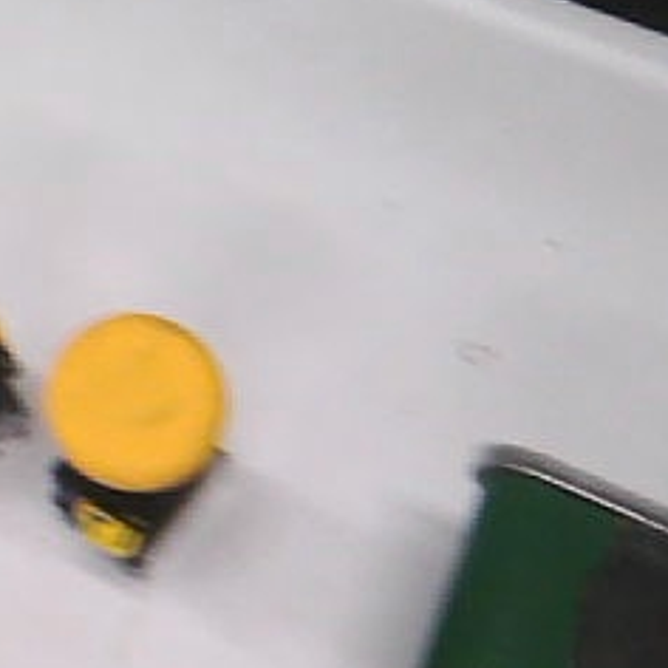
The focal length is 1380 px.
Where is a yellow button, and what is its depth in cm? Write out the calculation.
Pixel: (137, 394)
Opposite edges: (46, 403), (227, 403)
Apparent size = 227 - 46 = 181 px
Actual size: about 3.7 cm
Depth = focal length * actual size / apparent size = 1380 * 3.7 / 181 = 28.2 cm
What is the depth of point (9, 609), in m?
0.341
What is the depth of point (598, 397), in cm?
36.1
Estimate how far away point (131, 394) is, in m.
0.285
